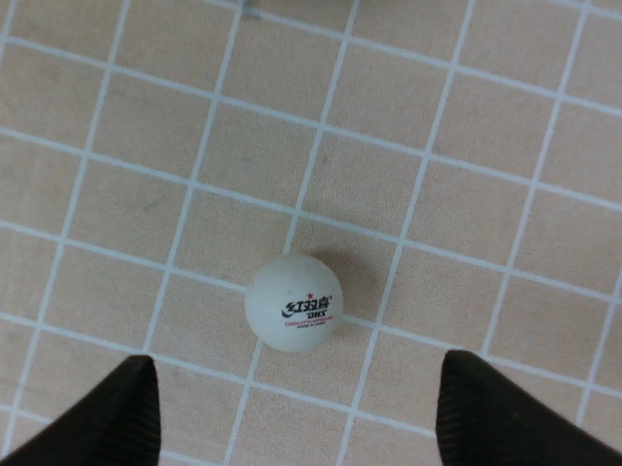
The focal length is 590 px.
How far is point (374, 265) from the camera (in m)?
0.256
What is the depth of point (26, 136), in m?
0.255
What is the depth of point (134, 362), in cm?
11.1
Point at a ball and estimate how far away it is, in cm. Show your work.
Position in the image: (295, 292)
Edge pixels: (258, 270), (330, 336)
Apparent span = √((330 − 258)² + (336 − 270)²) = 98 px
Physical span ≈ 3.8 cm
Depth = focal length × physical span / apparent span = 590 × 3.8 / 98 = 22.9 cm
